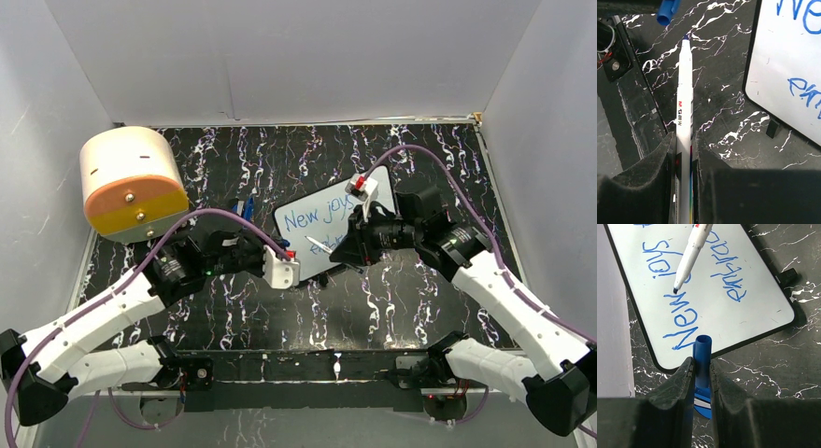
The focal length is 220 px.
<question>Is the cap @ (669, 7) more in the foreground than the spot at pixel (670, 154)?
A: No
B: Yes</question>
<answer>A</answer>
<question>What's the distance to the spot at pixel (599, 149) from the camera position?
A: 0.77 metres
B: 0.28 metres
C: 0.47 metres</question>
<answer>C</answer>
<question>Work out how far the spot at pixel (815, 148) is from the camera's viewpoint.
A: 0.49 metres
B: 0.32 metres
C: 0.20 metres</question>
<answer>B</answer>
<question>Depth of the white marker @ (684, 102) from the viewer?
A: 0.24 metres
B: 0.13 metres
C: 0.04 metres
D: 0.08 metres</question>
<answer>B</answer>
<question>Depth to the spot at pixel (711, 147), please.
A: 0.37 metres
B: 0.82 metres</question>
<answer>A</answer>
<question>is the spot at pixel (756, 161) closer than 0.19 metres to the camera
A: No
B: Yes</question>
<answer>A</answer>
